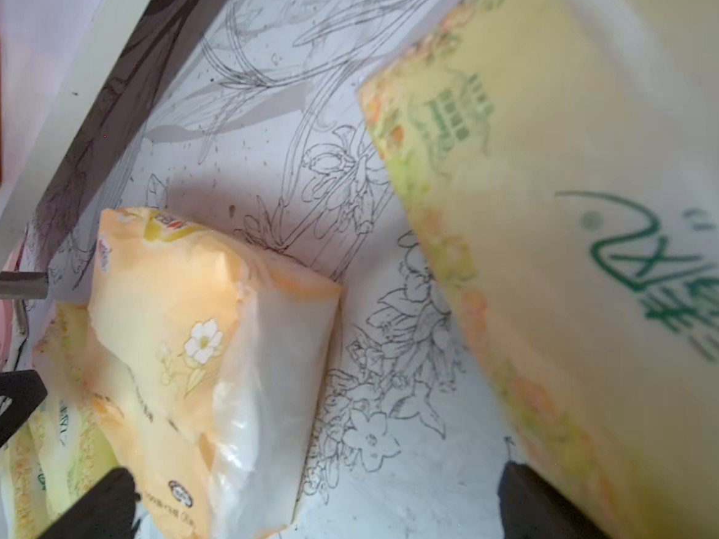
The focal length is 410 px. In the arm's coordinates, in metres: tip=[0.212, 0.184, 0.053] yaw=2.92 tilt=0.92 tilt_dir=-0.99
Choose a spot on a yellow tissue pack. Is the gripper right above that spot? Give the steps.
Yellow tissue pack: pixel (208, 313)
Where the gripper would land: (424, 445)
Offset right in the image ~ -0.050 m
Offset up in the image ~ 0.038 m
Image right, in the arm's axes = (cos(yaw), sin(yaw)) = (cos(2.92), sin(2.92)) = (-0.976, 0.220)
Image up, in the arm's axes = (-sin(yaw), cos(yaw)) = (-0.220, -0.976)
Move = offset right * image right + offset up * image up = -0.050 * (-0.976, 0.220) + 0.038 * (-0.220, -0.976) = (0.040, -0.048) m
New position = tip + move = (0.212, 0.184) + (0.040, -0.048) = (0.252, 0.136) m
Length of the move = sqrt(0.040**2 + (-0.048)**2) = 0.062 m
Lined up (within 0.02 m)? 0.062 >= 0.02, so no
